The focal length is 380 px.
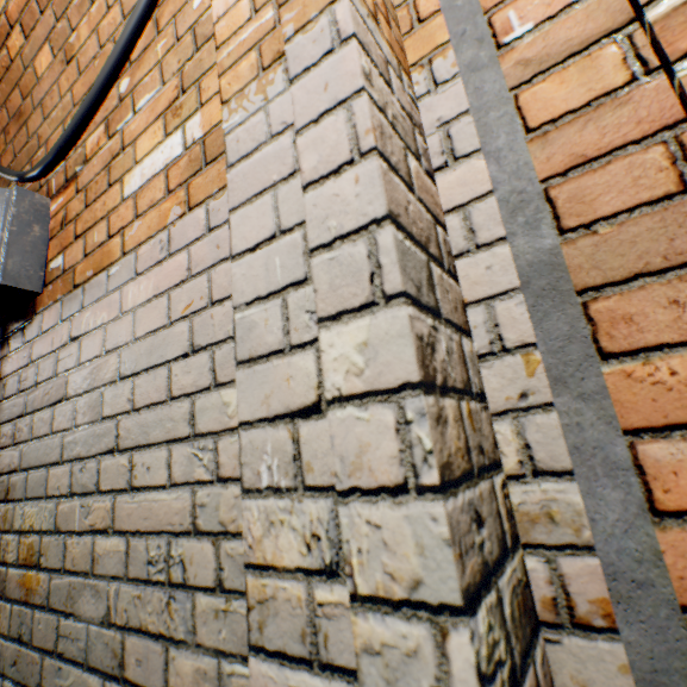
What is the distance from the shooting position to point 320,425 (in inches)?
20.0

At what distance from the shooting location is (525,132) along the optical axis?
0.63m

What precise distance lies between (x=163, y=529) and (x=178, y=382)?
1.01ft

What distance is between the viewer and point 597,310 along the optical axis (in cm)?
54

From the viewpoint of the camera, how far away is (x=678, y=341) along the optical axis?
486mm

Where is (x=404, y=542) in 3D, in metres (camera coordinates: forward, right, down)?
(0.36, 0.06, 0.18)

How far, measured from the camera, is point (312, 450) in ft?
1.67

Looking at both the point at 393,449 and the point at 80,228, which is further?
the point at 80,228

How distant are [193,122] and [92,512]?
1.05 metres

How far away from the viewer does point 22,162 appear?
5.50 ft

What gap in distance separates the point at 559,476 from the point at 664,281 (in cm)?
29

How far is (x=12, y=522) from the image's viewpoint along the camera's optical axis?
49.7 inches

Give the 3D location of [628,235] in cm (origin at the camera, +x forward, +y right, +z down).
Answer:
(53, 40, -15)

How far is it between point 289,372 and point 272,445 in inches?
4.2

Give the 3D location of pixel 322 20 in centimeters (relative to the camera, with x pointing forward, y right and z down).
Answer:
(53, -3, -47)

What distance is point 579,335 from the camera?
1.67 ft

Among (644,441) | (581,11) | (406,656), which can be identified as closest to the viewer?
(406,656)

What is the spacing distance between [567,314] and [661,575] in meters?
0.31

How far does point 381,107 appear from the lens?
0.52 meters

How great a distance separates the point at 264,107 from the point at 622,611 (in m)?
0.89

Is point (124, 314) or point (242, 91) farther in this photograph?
point (124, 314)

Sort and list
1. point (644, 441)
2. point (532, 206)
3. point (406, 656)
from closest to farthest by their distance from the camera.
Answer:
point (406, 656) → point (644, 441) → point (532, 206)

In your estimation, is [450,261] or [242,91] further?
[242,91]
